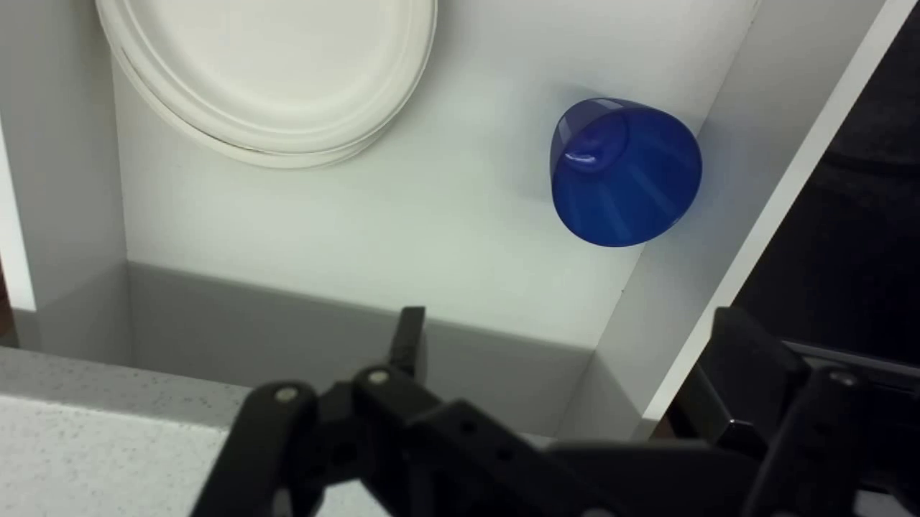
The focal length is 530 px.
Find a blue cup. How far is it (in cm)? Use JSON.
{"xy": [625, 172], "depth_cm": 33.6}
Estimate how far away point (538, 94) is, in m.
0.327
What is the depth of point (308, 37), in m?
0.301
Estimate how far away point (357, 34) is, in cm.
29.9
